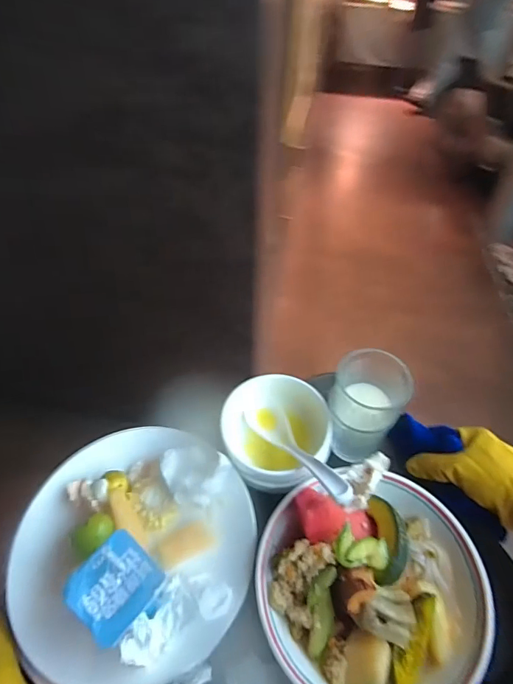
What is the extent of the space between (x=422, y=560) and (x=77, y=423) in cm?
67.9

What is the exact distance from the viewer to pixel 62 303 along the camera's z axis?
0.771m

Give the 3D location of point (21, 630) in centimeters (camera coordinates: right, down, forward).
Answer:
(-19.9, 24.5, 35.3)

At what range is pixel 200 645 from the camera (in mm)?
348

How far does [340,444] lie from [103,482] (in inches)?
10.03

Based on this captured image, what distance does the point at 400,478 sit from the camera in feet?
1.335

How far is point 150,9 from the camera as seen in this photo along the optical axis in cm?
70.2

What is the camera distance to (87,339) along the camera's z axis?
81.5 centimetres

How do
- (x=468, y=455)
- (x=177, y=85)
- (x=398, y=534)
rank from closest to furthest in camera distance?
(x=398, y=534) < (x=468, y=455) < (x=177, y=85)

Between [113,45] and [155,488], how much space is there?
2.478 ft

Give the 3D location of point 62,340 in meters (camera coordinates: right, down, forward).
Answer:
(-0.367, -0.002, 0.787)

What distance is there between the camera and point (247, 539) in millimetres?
403

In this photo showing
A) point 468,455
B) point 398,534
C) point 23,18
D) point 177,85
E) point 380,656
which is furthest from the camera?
point 177,85

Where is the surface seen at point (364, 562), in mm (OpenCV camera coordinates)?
(91, 185, 350)

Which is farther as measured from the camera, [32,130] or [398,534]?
[32,130]

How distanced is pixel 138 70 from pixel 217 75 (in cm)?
14.8

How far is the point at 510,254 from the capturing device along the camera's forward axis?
2.476 m

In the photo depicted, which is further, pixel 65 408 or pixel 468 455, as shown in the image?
pixel 65 408

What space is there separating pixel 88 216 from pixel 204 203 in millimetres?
227

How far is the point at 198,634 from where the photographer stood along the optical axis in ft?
1.152

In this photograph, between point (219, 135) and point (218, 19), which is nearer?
point (218, 19)

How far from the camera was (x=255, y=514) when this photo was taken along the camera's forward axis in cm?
40.9

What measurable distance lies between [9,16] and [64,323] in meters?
0.485
